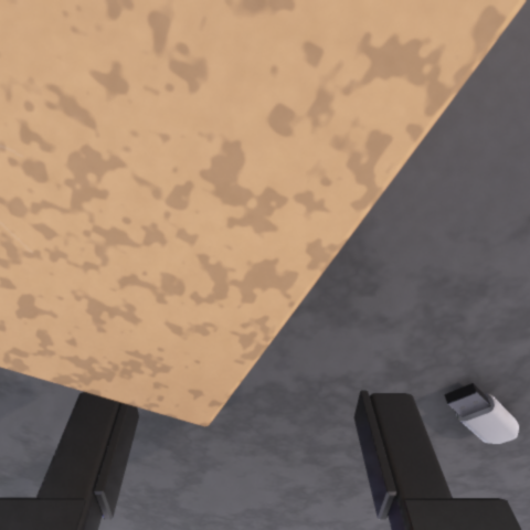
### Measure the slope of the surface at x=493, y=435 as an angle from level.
Approx. 1°

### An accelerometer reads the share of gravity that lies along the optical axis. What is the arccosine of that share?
Approx. 38°

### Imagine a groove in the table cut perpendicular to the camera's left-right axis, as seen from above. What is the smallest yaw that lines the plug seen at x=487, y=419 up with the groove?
Approx. 45°

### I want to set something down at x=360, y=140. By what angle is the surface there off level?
Approx. 0°

